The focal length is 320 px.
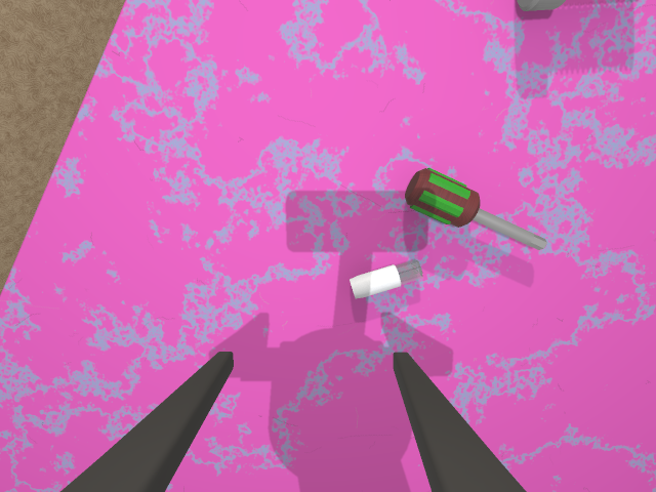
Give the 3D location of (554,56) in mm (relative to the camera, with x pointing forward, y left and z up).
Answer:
(196, -137, 115)

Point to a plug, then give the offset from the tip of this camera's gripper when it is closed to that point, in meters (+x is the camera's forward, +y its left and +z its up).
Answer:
(385, 279), offset (0.069, -0.044, 0.027)

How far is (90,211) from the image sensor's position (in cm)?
21.0

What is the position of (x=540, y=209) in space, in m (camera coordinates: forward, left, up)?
(0.213, -0.140, 0.024)

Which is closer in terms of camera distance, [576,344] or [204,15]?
[204,15]

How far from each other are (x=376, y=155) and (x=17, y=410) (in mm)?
315

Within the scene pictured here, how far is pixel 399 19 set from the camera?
19.1 centimetres

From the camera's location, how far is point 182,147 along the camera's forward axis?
203 mm

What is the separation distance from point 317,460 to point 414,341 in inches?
4.72

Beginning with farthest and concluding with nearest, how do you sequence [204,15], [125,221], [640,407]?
[640,407], [125,221], [204,15]

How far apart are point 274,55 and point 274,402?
0.233 meters

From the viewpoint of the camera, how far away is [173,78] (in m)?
0.196

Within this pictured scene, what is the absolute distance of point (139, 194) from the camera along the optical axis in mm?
208

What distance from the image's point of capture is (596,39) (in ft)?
0.637

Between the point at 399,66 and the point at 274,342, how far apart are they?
0.650ft

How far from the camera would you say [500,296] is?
8.80 inches

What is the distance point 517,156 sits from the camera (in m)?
0.206

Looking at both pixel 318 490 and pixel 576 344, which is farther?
pixel 318 490

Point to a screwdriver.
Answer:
[459, 206]
